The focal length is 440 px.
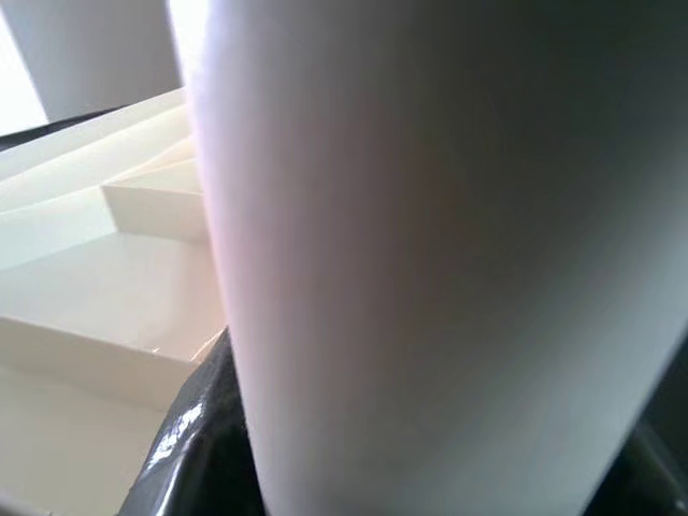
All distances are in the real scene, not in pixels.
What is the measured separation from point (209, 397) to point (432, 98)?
0.049 m

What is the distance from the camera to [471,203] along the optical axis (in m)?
0.046

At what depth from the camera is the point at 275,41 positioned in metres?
0.044

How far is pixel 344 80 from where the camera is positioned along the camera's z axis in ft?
0.144

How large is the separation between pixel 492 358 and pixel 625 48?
3.5cm

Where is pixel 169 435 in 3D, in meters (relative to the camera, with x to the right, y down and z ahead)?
(-0.024, 0.026, 0.061)

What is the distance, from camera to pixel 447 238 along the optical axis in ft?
0.156

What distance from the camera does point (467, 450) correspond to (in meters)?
0.060

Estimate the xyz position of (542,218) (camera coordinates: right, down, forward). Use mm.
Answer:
(21, -4, 46)

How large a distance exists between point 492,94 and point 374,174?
14 mm

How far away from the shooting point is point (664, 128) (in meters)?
0.041

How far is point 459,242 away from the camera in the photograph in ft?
0.156

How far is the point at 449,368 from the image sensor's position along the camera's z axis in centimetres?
5.4

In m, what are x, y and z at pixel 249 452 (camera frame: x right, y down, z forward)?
(-0.014, 0.029, 0.063)

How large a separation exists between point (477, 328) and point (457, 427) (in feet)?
0.052

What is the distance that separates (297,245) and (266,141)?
0.013 m

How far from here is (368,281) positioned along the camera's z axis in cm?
5.2
